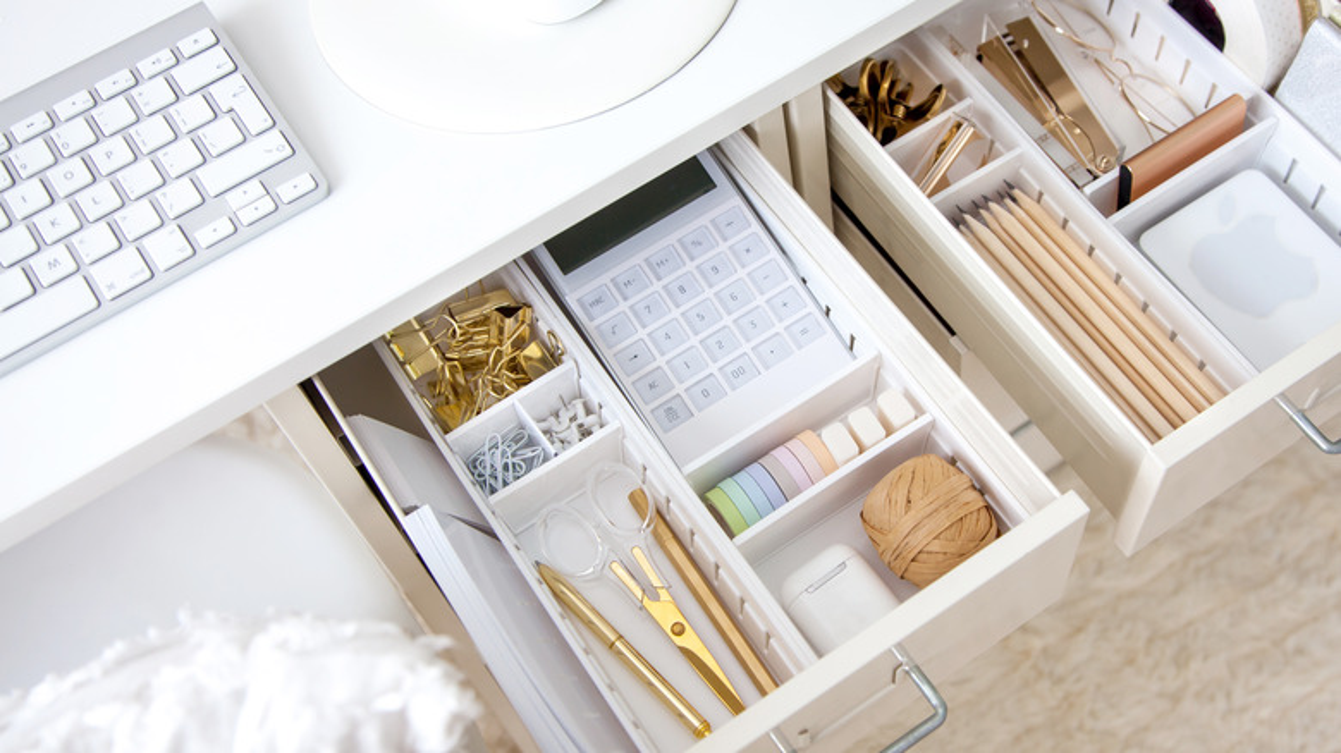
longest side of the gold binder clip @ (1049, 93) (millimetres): 103
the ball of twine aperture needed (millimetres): 68
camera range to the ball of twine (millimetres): 977
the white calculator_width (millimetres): 115
